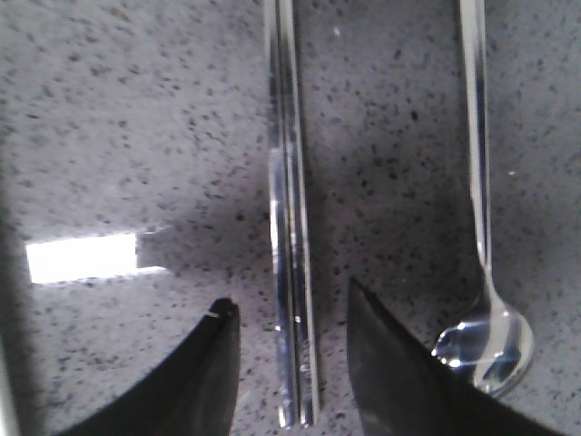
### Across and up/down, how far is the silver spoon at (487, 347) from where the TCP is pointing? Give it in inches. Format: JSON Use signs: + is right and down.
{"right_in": 2.6, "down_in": 1.2}

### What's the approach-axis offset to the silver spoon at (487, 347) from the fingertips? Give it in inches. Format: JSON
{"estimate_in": 1.4}

